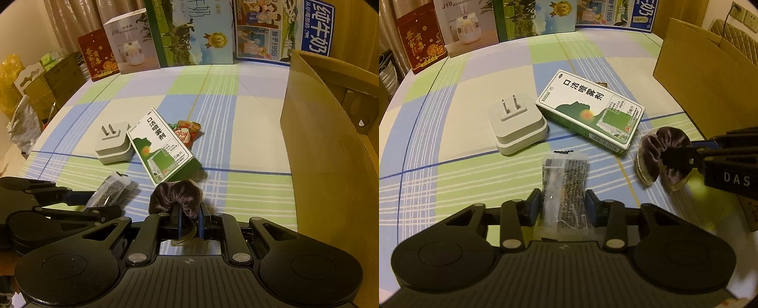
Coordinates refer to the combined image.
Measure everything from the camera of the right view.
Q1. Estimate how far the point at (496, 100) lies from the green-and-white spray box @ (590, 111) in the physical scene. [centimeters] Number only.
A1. 14.1

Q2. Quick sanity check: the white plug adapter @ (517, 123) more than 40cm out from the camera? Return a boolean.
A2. false

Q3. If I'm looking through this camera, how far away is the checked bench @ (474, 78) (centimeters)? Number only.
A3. 27.2

